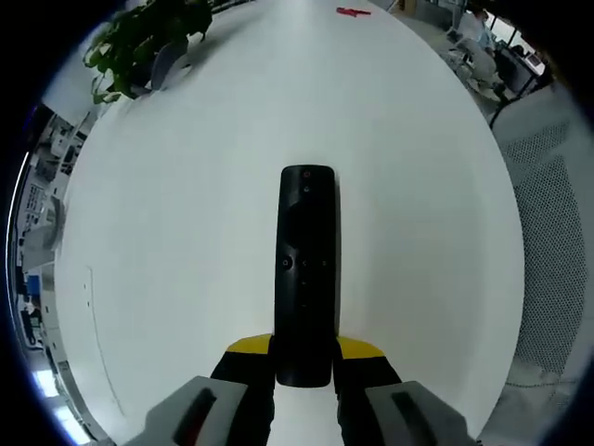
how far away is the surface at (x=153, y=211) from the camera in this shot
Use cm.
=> About 16.0 cm.
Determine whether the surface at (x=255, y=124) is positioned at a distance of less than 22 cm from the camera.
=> Yes.
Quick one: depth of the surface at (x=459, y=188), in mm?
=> 134 mm.
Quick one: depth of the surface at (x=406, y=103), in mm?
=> Looks like 154 mm.
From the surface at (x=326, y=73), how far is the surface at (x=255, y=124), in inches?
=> It's about 4.4 in.
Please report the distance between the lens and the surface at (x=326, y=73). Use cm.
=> Approximately 17.1 cm.
